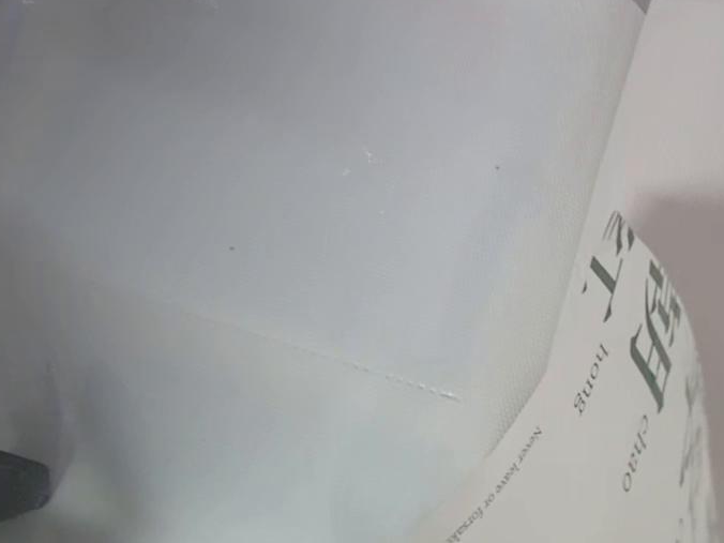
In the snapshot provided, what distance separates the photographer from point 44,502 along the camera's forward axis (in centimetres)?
25.0

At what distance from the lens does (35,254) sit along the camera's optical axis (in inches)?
10.99

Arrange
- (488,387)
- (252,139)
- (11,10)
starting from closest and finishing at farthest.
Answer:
1. (488,387)
2. (252,139)
3. (11,10)

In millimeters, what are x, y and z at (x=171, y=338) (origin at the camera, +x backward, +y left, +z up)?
(-252, 53, -21)

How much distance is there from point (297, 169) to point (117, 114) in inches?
2.61

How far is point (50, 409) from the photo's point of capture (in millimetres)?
261

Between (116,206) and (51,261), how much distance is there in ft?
0.084

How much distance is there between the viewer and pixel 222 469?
0.765ft

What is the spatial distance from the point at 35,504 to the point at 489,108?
174 millimetres

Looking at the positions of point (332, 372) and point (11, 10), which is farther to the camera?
point (11, 10)

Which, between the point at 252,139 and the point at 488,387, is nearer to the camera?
the point at 488,387

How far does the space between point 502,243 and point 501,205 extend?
0.012 metres

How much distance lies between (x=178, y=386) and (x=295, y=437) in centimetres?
4.1

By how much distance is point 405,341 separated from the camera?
22.2 centimetres

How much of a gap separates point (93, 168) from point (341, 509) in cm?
13.6

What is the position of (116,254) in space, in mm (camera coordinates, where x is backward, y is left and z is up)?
(-268, 70, 3)

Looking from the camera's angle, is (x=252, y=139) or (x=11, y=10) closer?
(x=252, y=139)

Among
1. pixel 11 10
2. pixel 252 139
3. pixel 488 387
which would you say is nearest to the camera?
pixel 488 387

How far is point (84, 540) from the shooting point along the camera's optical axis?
0.244 metres

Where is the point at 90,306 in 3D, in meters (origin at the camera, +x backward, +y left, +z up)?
(-0.266, 0.078, -0.013)

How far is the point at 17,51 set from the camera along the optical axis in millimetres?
307

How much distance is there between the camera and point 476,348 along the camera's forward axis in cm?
21.3

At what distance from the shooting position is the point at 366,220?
0.238 meters
